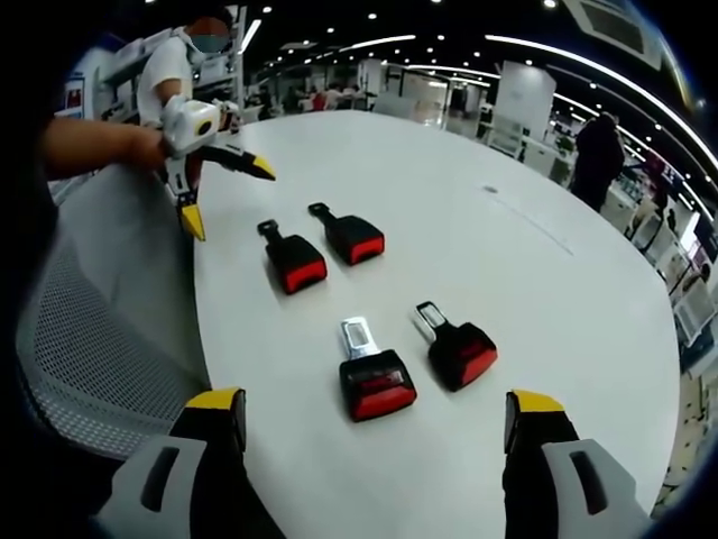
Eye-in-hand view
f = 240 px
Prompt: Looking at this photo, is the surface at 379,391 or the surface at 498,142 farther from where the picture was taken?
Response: surface at 498,142

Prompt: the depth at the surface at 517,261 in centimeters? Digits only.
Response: 31.9

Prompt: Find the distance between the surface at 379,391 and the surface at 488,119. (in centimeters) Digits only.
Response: 442.1

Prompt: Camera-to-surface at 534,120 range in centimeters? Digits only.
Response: 257.9

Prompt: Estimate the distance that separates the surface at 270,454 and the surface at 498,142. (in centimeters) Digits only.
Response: 401.1

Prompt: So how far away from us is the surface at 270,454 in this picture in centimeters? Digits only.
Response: 14.0

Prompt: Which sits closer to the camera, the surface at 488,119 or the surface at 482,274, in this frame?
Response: surface at 482,274

